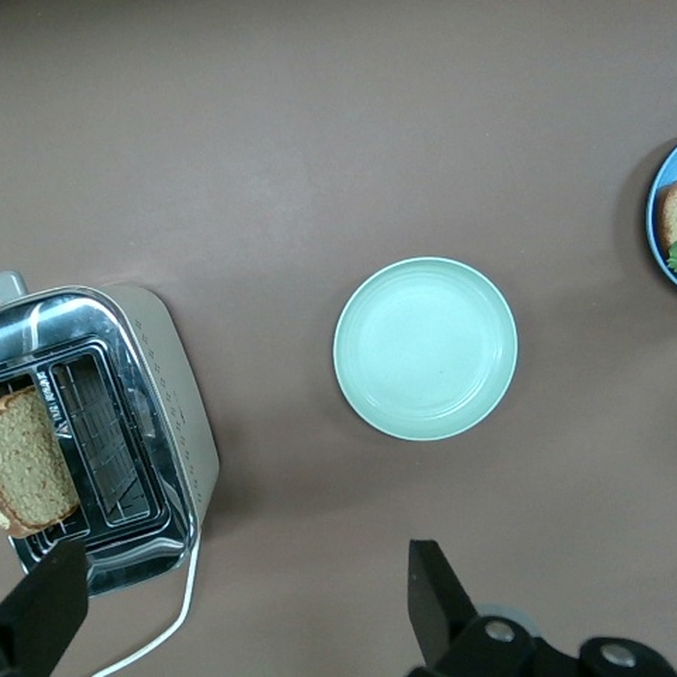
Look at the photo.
| est. distance the toaster at [102, 356] to the slice at [17, 468] | 10.3cm |
| more remote of the pale green plate at [425, 349] and the toaster at [102, 356] | the pale green plate |
| the pale green plate at [425, 349] width, estimated | 19.7cm |
